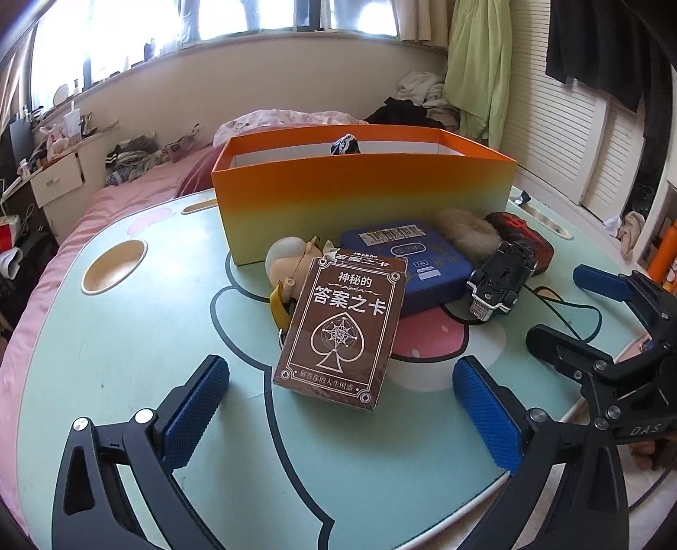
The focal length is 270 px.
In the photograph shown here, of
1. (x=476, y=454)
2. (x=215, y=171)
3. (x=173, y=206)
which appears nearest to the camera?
(x=476, y=454)

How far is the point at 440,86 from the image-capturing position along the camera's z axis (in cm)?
103.8

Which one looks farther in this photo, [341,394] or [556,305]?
[556,305]

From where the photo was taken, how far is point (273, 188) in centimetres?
14.1

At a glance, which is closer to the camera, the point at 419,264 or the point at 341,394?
the point at 341,394

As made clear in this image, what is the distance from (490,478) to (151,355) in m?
0.17

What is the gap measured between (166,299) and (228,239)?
0.191 ft

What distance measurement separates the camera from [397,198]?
0.17m

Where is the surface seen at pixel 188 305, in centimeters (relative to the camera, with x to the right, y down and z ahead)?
(-9.2, 1.8, 14.4)

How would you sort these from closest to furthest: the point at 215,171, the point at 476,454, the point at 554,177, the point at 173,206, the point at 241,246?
1. the point at 476,454
2. the point at 215,171
3. the point at 241,246
4. the point at 173,206
5. the point at 554,177

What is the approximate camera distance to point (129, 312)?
13.7 cm

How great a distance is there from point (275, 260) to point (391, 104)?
125.7cm

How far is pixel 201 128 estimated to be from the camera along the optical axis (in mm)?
1080

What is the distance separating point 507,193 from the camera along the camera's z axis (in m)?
0.20

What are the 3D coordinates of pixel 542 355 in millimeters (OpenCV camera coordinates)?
(112, 43, 109)

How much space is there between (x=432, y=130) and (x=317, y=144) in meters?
0.14

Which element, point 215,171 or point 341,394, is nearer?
point 341,394

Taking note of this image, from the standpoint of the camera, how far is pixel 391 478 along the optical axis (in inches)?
3.03

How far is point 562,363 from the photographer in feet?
0.31

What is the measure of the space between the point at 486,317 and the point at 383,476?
3.73 inches

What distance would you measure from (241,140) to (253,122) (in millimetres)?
528

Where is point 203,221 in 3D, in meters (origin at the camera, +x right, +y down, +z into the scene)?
(-0.127, -0.051, 0.225)

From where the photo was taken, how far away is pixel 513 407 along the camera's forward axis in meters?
0.06
